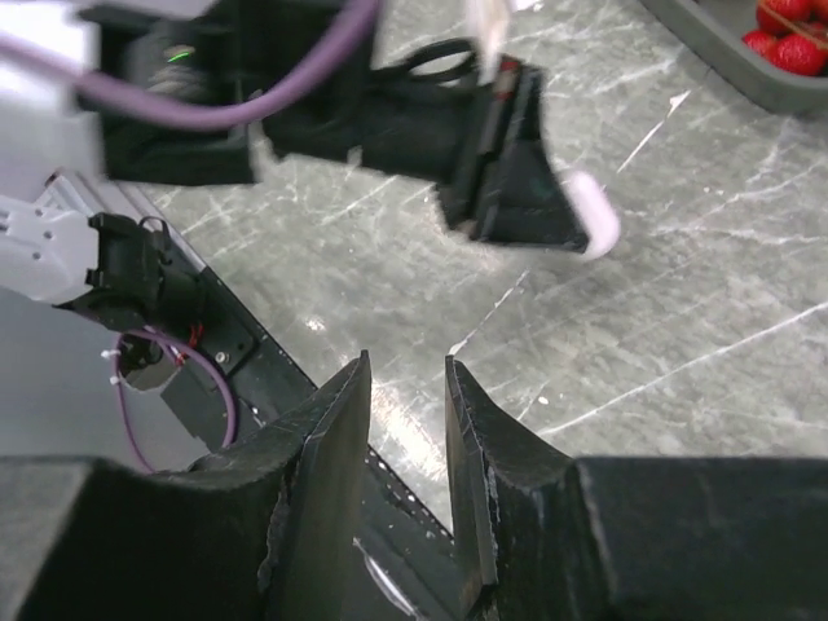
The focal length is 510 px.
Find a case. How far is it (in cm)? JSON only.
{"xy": [588, 214], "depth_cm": 32.6}
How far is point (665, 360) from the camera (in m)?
0.41
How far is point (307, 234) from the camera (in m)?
0.53
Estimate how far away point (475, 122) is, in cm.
26.9
